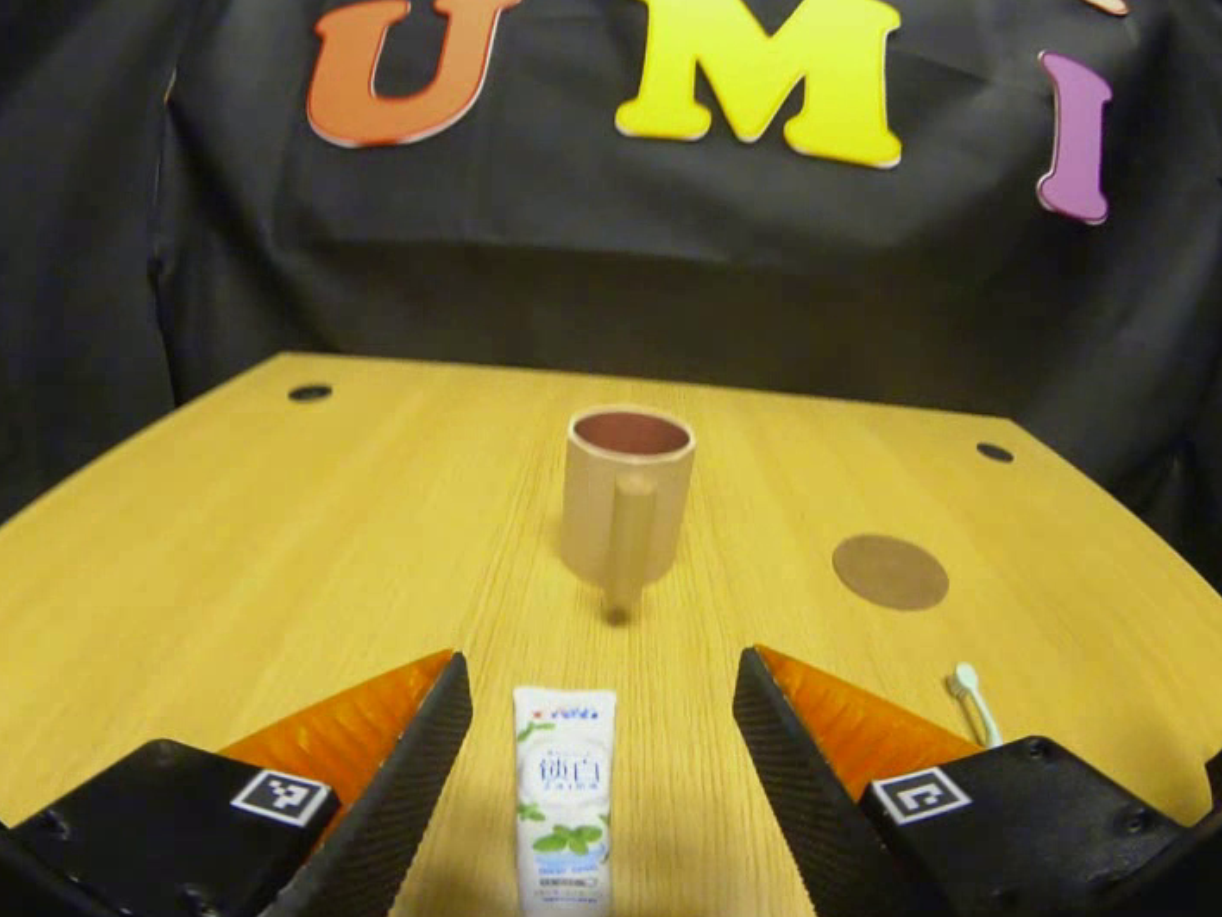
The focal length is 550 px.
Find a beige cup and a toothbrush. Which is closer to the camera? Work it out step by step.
Beige cup: pixel (625, 496), depth ~ 26.9 cm
Toothbrush: pixel (970, 689), depth ~ 21.9 cm
Depths: 21.9 < 26.9
Closer: toothbrush
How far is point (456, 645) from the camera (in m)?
0.258
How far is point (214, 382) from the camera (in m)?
0.684
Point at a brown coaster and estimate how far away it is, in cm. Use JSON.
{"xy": [891, 570], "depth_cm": 33.6}
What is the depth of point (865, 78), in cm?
46.3
